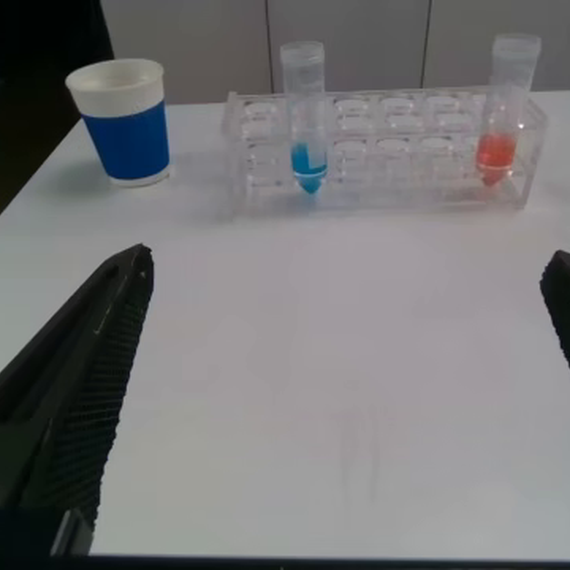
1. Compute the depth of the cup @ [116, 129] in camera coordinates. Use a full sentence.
Measured from the camera, the cup @ [116, 129] is 16.6 inches away.
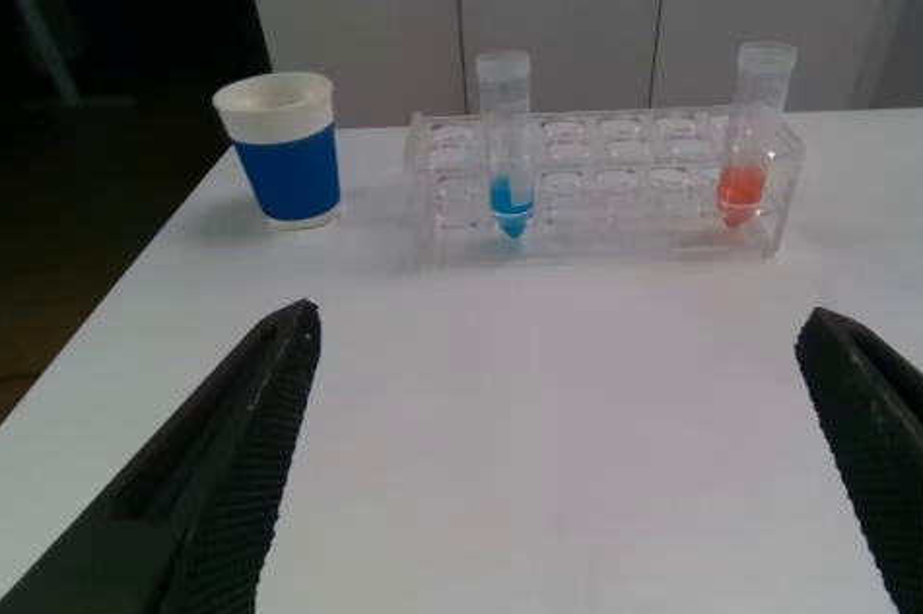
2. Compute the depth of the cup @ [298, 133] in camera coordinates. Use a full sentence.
Measured from the camera, the cup @ [298, 133] is 16.3 inches away.
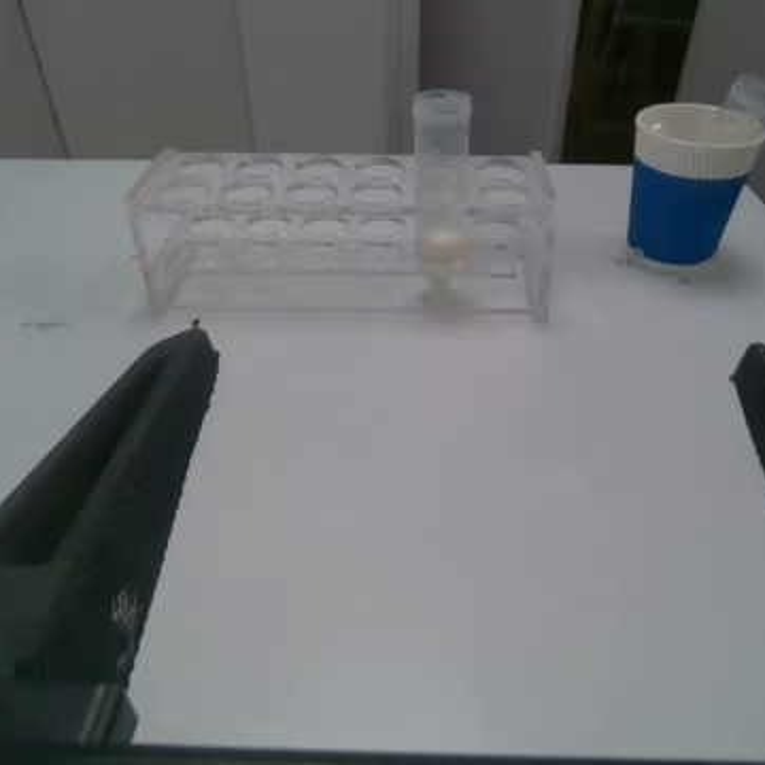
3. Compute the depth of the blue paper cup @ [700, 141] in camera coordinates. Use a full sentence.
Measured from the camera, the blue paper cup @ [700, 141] is 17.2 inches away.
